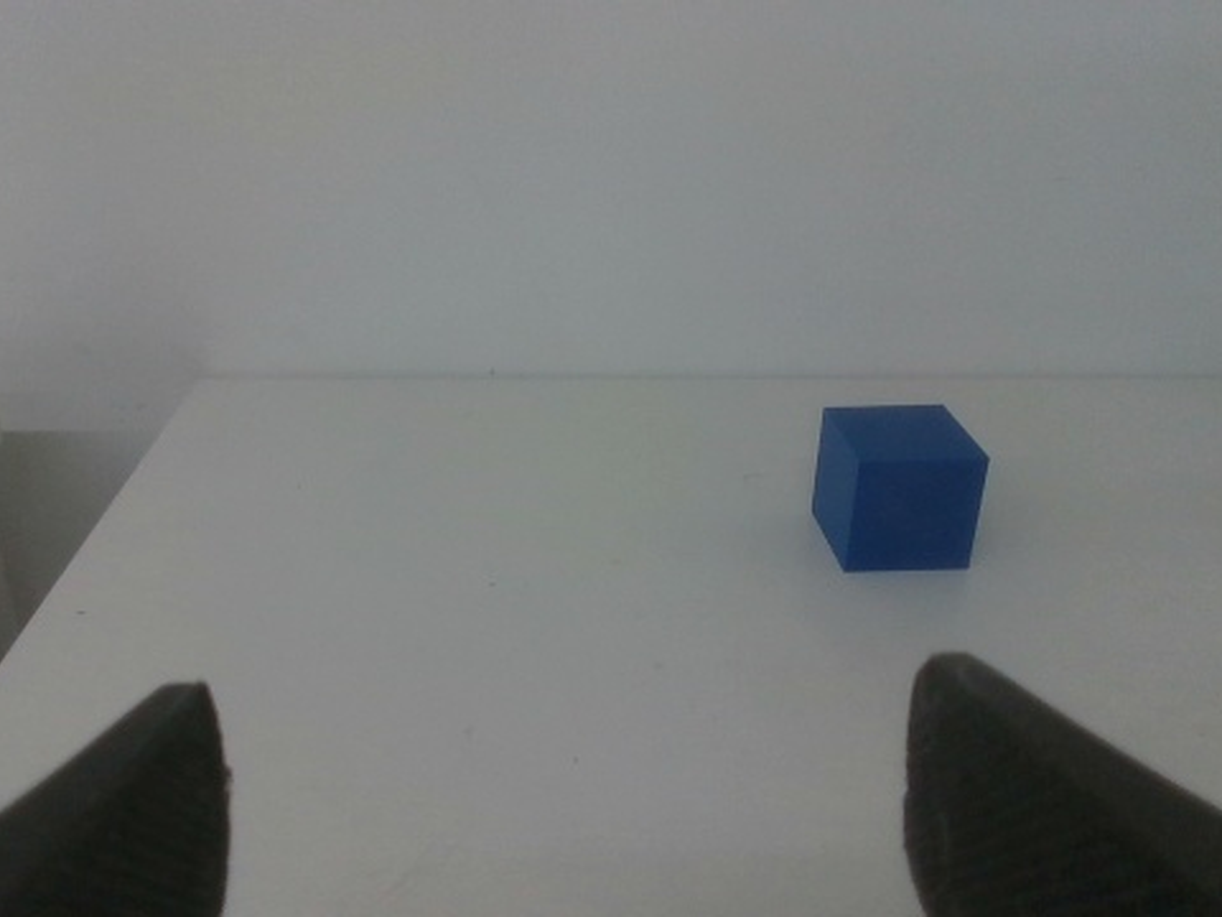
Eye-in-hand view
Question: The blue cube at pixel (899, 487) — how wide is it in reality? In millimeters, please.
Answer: About 69 millimeters.

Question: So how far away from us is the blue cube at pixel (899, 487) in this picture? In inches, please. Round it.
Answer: About 18 inches.

